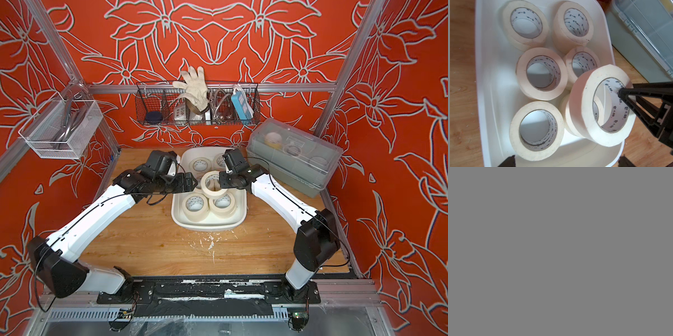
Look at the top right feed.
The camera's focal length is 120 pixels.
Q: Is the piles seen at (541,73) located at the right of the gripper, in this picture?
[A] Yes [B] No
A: B
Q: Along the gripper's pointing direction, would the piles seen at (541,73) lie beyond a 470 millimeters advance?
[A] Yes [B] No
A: B
